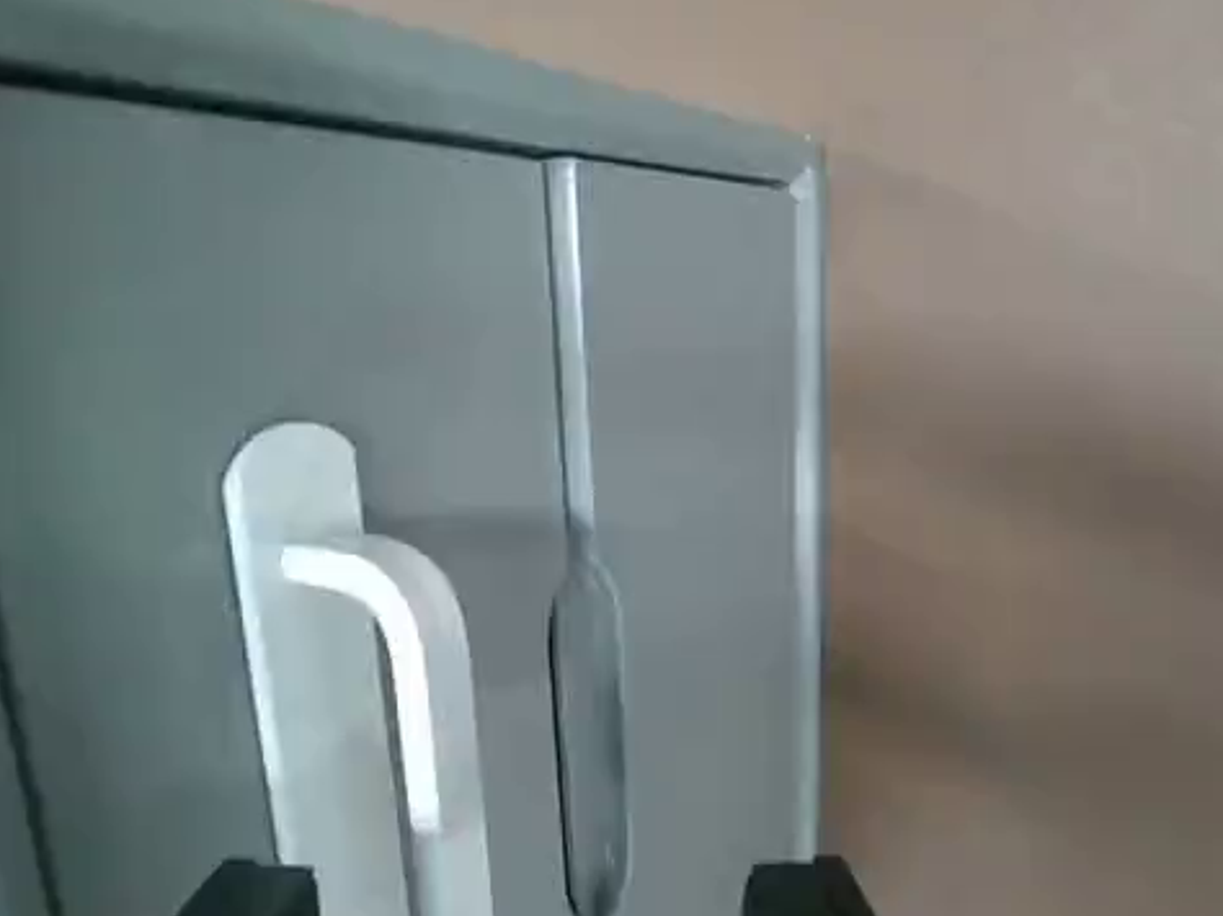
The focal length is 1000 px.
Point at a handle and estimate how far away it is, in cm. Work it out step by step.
Location: (396, 850)
Opposite edges: (275, 816), (482, 786)
Apparent size = sqrt((482 - 275)^2 + (816 - 786)^2) = 209 px
True size ≈ 3.9 cm
Depth = focal length * true size / apparent size = 1000 * 3.9 / 209 = 18.7 cm
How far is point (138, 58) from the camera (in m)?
0.146
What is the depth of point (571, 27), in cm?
40.1
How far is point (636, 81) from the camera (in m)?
0.392
